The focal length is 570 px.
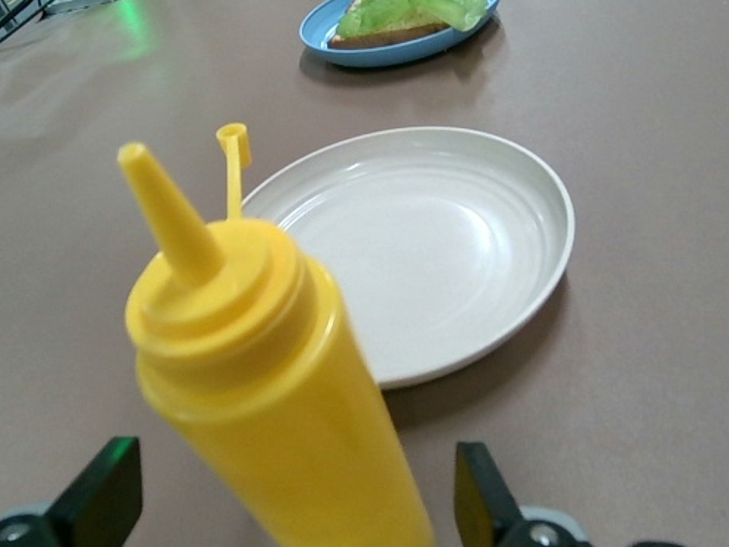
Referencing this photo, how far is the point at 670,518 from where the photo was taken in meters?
0.206

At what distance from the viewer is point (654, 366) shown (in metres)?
0.247

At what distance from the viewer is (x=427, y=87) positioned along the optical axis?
1.530 ft

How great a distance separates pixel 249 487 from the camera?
0.128 meters

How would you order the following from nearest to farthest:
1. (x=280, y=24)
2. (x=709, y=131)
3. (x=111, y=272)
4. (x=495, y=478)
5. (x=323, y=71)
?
(x=495, y=478)
(x=709, y=131)
(x=111, y=272)
(x=323, y=71)
(x=280, y=24)

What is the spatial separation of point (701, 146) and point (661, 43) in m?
0.137

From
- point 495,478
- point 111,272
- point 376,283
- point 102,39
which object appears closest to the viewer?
point 495,478

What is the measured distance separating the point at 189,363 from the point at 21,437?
25.3 cm

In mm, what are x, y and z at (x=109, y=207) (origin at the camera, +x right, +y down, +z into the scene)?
(-204, -53, 445)

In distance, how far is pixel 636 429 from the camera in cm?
23.0

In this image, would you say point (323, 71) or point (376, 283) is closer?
point (376, 283)

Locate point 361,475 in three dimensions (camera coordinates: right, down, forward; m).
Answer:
(-0.001, 0.050, 0.143)

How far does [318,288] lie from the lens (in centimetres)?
11.9

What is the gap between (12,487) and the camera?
275mm

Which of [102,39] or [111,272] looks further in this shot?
[102,39]

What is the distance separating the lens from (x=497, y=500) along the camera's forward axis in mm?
122

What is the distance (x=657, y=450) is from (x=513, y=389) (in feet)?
0.191

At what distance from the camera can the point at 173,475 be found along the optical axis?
0.260m

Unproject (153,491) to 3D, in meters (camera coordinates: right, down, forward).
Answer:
(-0.095, 0.098, 0.257)

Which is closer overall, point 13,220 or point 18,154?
point 13,220

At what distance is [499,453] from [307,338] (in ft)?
0.496

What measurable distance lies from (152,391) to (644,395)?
0.668ft

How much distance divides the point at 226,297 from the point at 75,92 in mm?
669
